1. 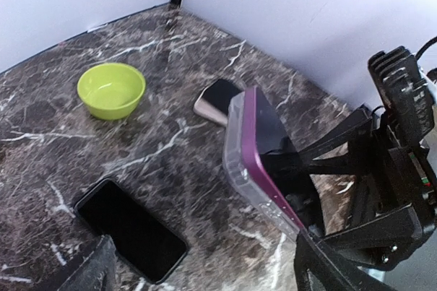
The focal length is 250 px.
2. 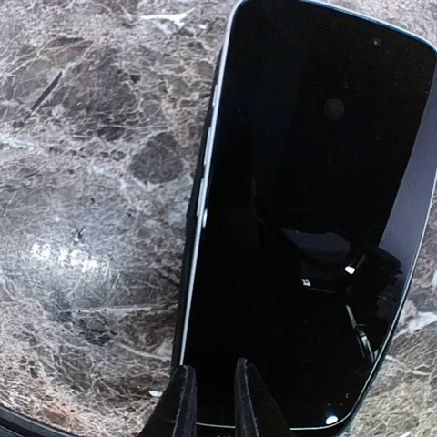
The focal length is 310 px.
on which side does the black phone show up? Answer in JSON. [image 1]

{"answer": "left"}

